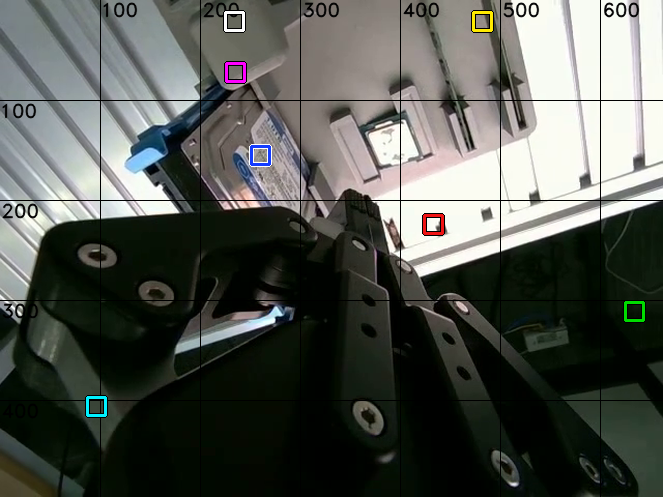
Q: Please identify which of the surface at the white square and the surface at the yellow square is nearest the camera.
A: surface at the white square
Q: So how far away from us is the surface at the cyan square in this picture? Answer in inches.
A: 2.6
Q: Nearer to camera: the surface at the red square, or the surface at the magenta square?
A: surface at the magenta square
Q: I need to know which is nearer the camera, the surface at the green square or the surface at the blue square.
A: surface at the blue square
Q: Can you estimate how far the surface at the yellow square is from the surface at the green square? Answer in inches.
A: 64.0
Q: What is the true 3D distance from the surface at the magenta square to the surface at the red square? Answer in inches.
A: 9.6
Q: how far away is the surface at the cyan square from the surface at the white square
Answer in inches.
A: 5.3
